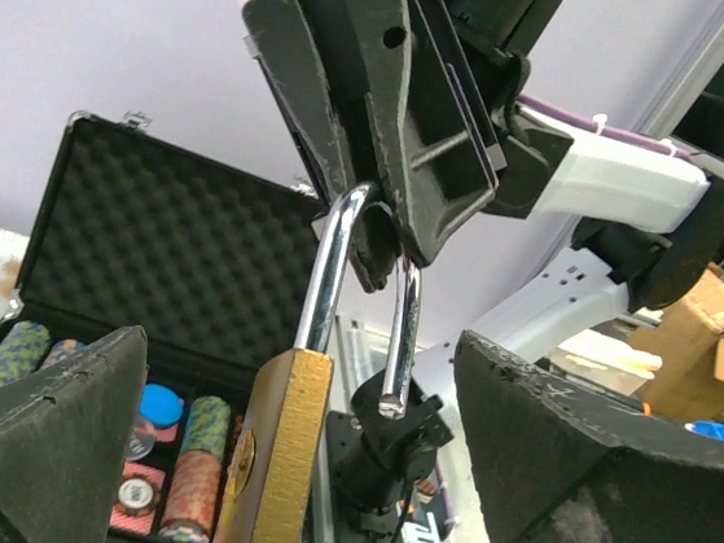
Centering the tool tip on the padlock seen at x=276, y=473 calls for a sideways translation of 0.3 centimetres left.
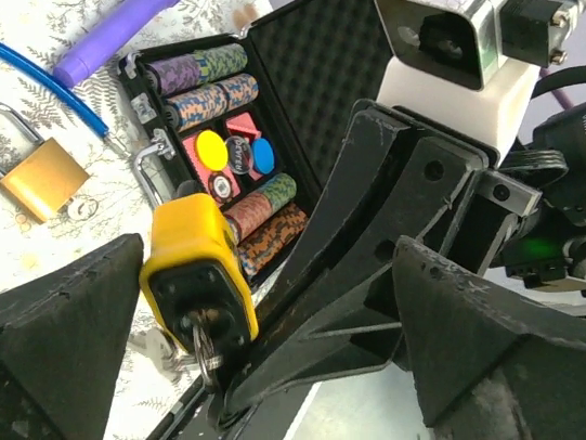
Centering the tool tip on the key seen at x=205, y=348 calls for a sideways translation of 1.9 centimetres left.
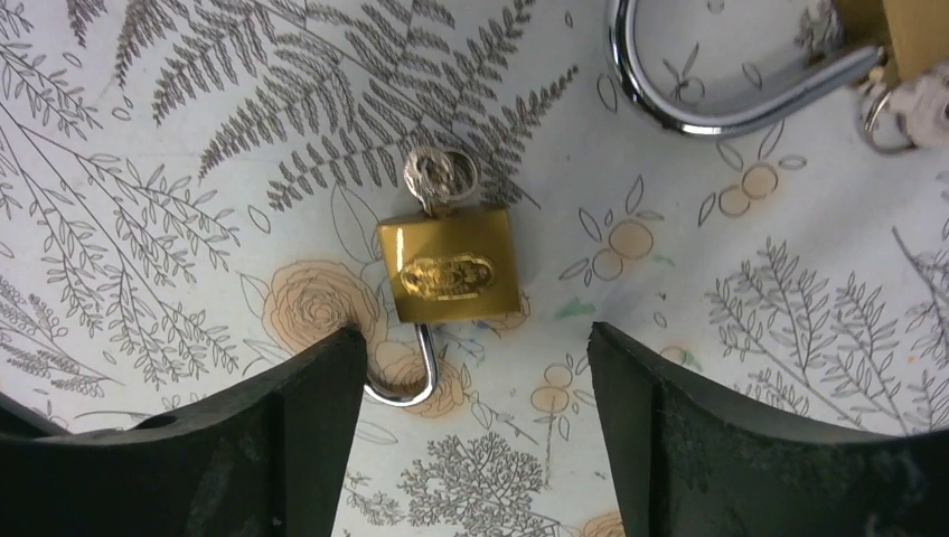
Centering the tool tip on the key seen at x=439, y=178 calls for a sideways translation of 1.0 centimetres left.
